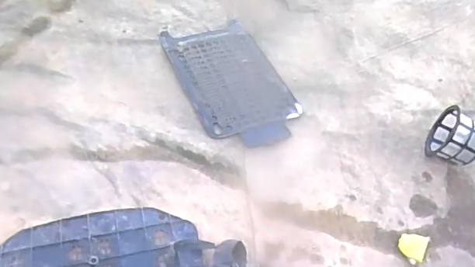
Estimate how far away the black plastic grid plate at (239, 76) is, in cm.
107.7
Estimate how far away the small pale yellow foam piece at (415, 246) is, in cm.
85.1
